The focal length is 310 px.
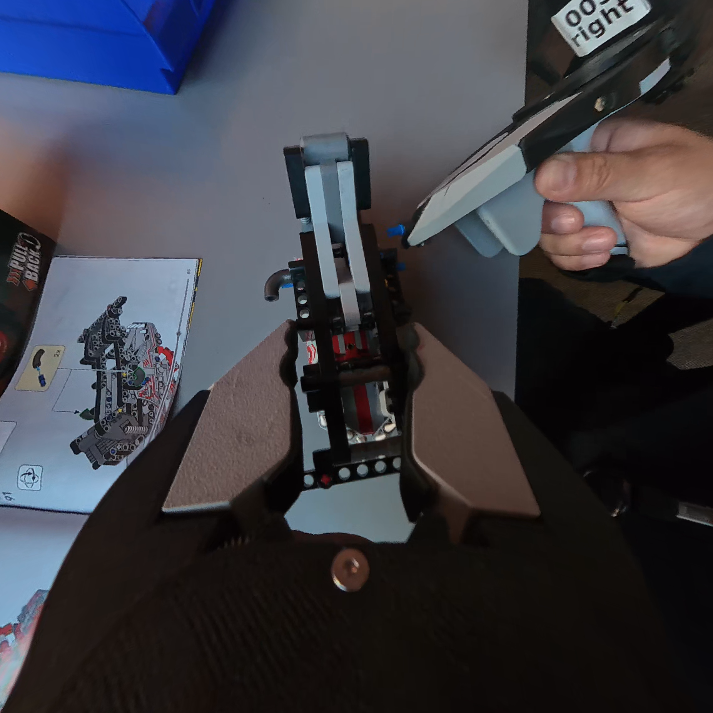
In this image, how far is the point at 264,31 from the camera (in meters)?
0.29

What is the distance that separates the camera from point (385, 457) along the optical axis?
13.4 cm

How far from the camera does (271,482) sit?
0.07 meters

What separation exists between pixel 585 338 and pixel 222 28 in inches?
18.55

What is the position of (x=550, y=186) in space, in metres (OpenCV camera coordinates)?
(0.102, -0.090, 0.164)

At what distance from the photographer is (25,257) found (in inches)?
9.26

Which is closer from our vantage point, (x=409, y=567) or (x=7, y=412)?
(x=409, y=567)

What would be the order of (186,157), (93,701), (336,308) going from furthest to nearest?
1. (186,157)
2. (336,308)
3. (93,701)

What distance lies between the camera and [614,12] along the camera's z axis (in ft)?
0.54

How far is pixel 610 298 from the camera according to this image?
92.3 centimetres

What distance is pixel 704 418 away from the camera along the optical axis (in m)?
0.18

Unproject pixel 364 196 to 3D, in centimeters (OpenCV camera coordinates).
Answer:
(0.4, -8.4, 16.1)

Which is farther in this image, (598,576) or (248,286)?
(248,286)

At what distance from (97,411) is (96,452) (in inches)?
1.19

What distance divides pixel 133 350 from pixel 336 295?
0.18m

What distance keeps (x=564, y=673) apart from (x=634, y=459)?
21.8 centimetres

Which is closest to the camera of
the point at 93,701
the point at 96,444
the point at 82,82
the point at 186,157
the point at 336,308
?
the point at 93,701

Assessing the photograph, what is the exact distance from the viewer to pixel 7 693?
7.31 inches

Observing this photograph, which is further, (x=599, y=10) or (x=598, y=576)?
(x=599, y=10)

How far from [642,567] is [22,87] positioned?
62.4cm

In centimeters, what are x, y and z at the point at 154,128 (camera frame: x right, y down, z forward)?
(-18.4, -20.8, 27.8)

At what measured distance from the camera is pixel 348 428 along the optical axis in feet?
0.47

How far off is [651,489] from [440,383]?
177mm
